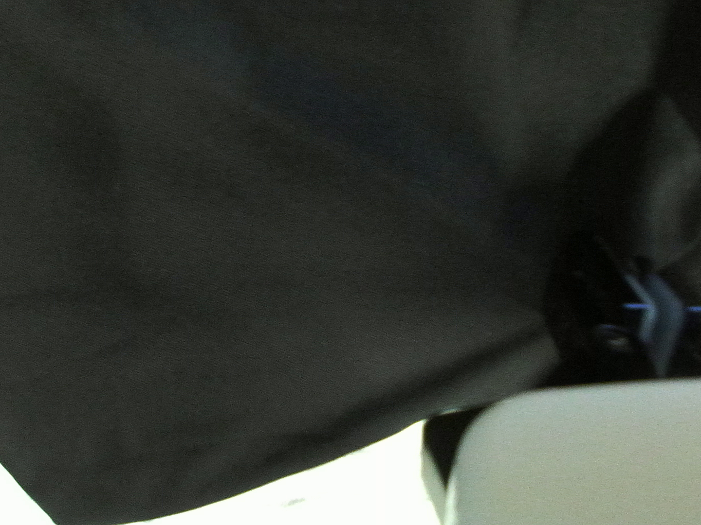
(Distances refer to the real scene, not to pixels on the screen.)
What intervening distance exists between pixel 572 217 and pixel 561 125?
0.084 ft

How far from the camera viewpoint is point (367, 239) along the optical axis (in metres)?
0.16

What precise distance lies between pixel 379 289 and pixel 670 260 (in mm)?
82

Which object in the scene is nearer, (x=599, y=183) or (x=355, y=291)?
(x=599, y=183)

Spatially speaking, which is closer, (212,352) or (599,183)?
(599,183)

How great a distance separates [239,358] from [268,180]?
0.216 ft

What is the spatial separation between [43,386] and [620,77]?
223 millimetres

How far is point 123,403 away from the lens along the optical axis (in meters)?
0.20

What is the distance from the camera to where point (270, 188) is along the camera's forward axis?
156 millimetres

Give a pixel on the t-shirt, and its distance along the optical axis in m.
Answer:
[309,215], 0.157 m

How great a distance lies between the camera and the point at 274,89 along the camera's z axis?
0.472 ft

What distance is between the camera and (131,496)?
221 mm

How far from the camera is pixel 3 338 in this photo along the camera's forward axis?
0.665 ft

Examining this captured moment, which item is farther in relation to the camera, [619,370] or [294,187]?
[294,187]

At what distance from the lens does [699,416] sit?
69 millimetres

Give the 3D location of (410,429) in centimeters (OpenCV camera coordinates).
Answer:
(2.4, 6.7, 20.8)

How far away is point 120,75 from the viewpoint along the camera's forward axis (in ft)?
0.50

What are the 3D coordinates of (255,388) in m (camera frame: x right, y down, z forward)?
(-0.033, 0.044, 0.187)
